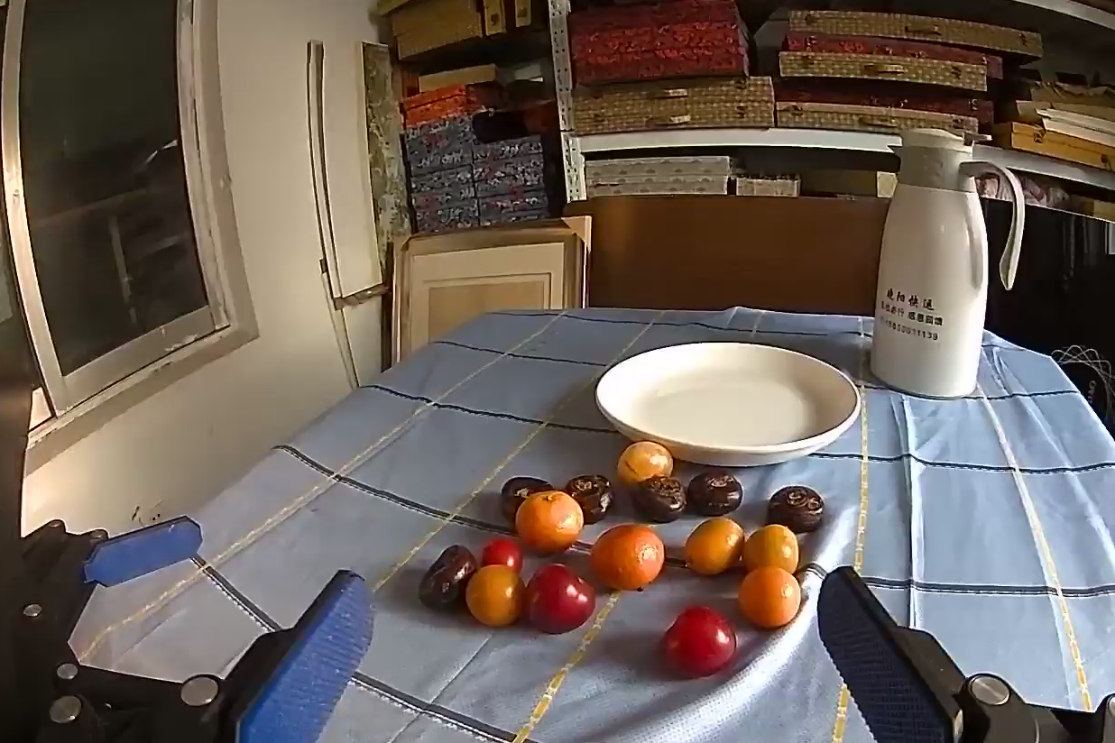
the pale round fruit at [711, 550] est. width ... 4 cm.
the dark chestnut at [716, 493] depth estimate ... 40 cm.
